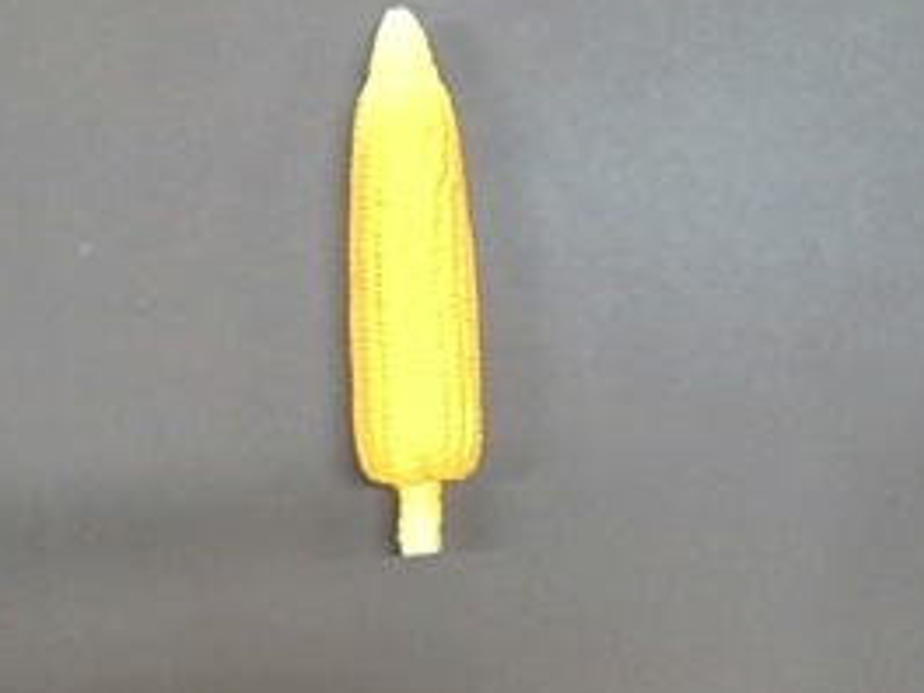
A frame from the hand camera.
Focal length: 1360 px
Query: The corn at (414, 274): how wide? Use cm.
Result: I'd estimate 4.7 cm.
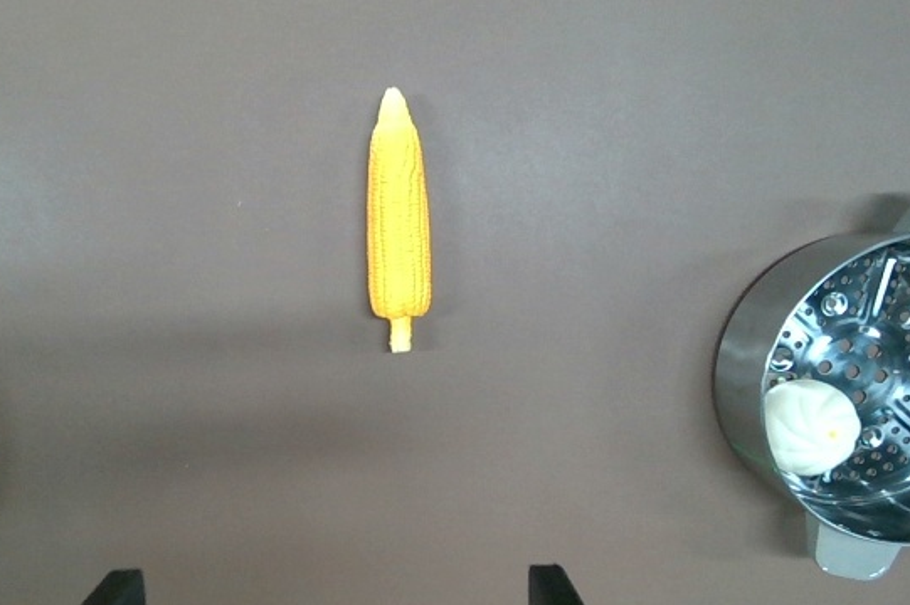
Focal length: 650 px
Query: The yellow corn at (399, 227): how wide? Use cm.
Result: I'd estimate 4.8 cm.
